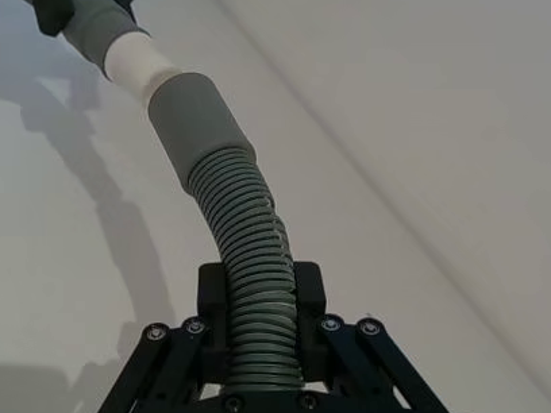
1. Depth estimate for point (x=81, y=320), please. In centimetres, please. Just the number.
24.3
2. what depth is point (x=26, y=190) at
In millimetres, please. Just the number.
280
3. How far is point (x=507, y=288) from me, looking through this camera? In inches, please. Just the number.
19.4
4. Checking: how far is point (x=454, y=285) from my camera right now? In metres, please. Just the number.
0.484
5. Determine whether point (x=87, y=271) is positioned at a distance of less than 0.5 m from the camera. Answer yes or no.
Yes.
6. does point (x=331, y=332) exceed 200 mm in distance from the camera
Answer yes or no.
No.
